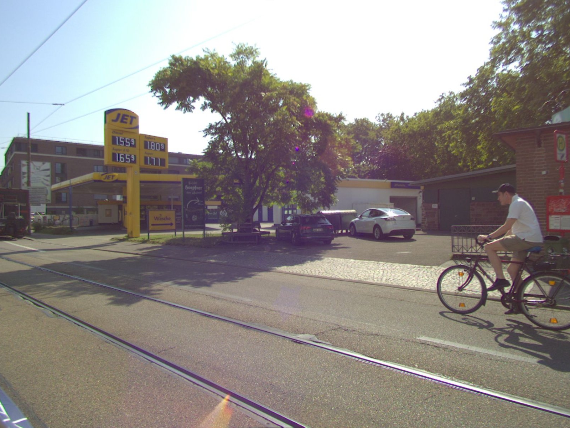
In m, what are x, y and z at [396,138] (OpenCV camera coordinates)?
(15.33, -10.01, 49.42)

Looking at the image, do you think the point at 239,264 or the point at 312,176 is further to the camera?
the point at 312,176

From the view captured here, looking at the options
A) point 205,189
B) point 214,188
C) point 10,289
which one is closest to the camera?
point 10,289

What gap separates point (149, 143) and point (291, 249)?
13469 mm

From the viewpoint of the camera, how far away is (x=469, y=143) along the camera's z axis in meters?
24.1

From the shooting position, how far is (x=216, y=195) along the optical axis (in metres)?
21.7

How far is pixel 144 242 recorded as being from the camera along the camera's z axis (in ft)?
64.9

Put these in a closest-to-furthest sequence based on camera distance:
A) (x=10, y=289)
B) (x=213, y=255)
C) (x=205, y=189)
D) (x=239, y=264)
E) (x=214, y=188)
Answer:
1. (x=10, y=289)
2. (x=239, y=264)
3. (x=213, y=255)
4. (x=205, y=189)
5. (x=214, y=188)

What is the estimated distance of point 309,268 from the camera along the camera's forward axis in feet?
34.0

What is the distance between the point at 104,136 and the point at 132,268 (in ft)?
46.4

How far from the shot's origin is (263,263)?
1145 cm

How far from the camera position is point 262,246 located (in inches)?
658

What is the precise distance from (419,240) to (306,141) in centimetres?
778

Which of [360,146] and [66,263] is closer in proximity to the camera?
[66,263]

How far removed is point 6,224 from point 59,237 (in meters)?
5.02

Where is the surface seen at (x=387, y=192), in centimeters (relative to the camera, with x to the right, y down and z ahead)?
(1010, -207, 3537)

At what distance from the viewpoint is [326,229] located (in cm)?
1574

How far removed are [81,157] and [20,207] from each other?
56616 mm

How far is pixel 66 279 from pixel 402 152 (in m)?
40.4

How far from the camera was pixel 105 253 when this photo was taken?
52.4ft

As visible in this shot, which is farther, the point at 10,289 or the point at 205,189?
the point at 205,189

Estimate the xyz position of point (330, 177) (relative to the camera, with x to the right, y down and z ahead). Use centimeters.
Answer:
(222, -173, 1752)

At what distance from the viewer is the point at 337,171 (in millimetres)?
18289
